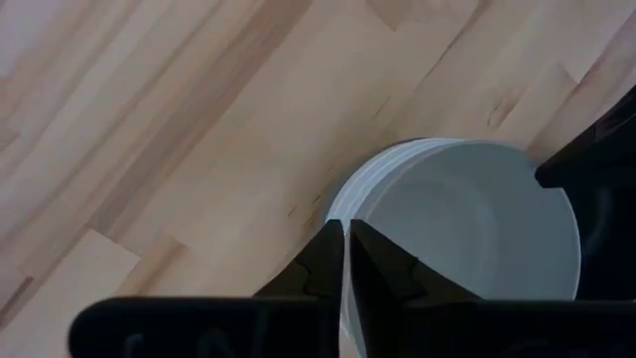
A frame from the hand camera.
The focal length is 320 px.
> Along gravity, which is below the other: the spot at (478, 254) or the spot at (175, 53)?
spot at (175, 53)
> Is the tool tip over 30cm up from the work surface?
No.
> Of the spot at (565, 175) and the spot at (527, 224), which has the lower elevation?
spot at (527, 224)
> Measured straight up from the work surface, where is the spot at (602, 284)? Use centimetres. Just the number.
4.2
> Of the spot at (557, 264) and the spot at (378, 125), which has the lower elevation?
spot at (378, 125)
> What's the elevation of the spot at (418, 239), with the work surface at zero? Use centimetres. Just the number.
3.7
